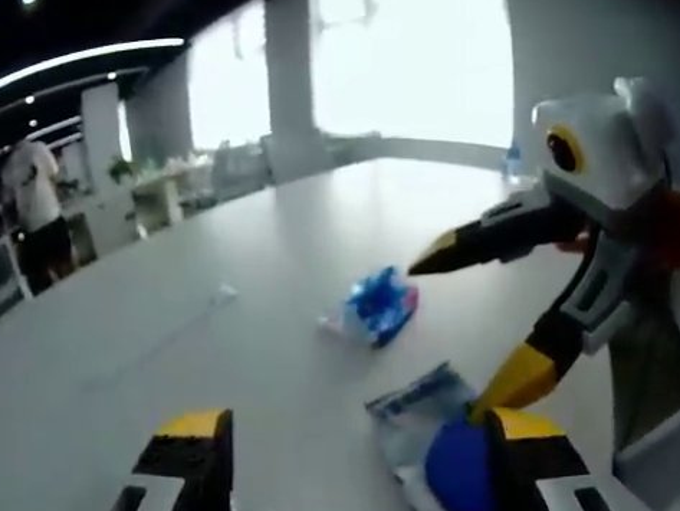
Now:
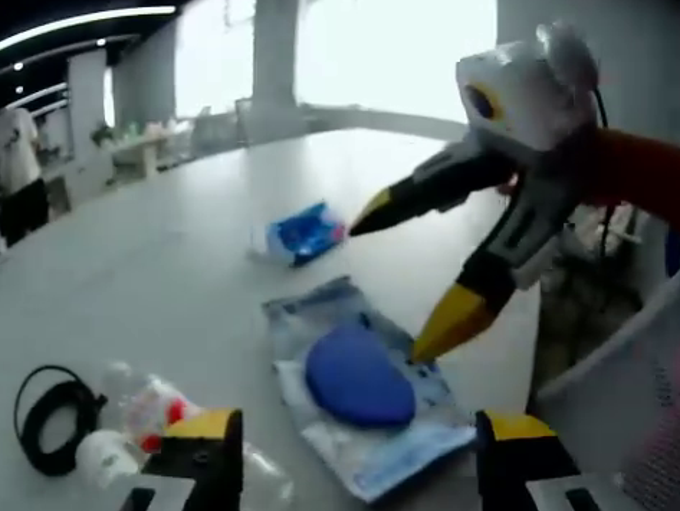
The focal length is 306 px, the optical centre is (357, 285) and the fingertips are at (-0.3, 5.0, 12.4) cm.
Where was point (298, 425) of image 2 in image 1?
out of view
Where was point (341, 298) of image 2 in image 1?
[444, 389]
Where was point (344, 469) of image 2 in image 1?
out of view
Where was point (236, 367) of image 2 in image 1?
[346, 478]
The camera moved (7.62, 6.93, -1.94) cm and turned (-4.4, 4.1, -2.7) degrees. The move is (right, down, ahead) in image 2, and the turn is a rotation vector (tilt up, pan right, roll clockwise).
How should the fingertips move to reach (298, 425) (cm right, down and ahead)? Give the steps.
Match in image 1: out of view, so can't triangulate
Depth ≈ 19.5 cm
Right of the camera ≈ -4.2 cm
Down from the camera ≈ 9.8 cm
Offset = (right, down, depth) - fingertips = (-4.2, 9.8, 19.5) - (-0.3, 5.0, 12.4) = (-3.9, 4.8, 7.1) cm
Between the fingers? no
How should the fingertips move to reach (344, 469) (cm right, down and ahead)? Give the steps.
Match in image 1: out of view, so can't triangulate
Depth ≈ 16.7 cm
Right of the camera ≈ -0.8 cm
Down from the camera ≈ 11.6 cm
Offset = (right, down, depth) - fingertips = (-0.8, 11.6, 16.7) - (-0.3, 5.0, 12.4) = (-0.5, 6.6, 4.3) cm
Between the fingers? no
